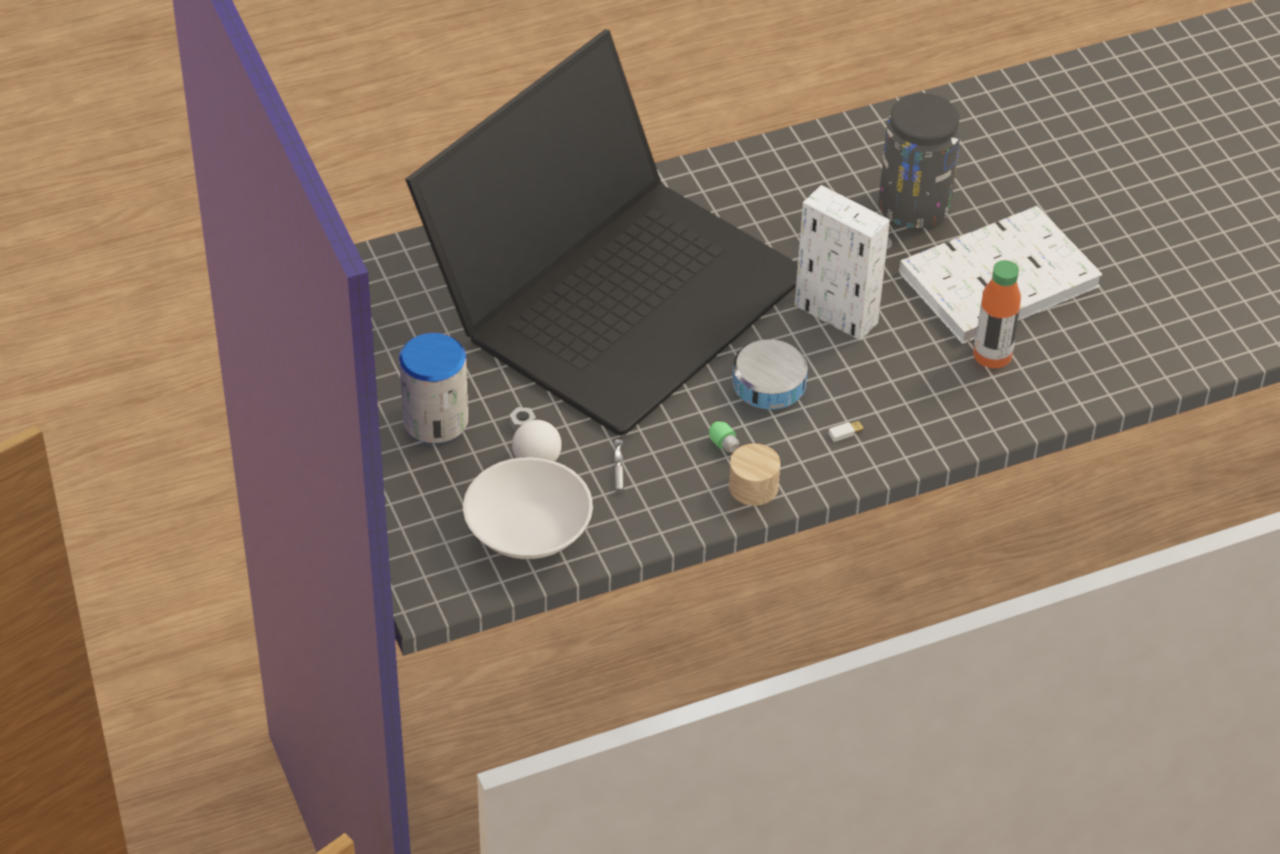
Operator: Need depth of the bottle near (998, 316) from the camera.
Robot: 10.7 feet.
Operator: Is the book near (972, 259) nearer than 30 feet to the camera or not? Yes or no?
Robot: Yes.
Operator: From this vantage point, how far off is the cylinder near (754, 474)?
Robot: 10.3 feet.
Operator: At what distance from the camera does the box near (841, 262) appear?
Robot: 10.8 feet.
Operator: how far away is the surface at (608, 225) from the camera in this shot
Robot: 11.3 feet.
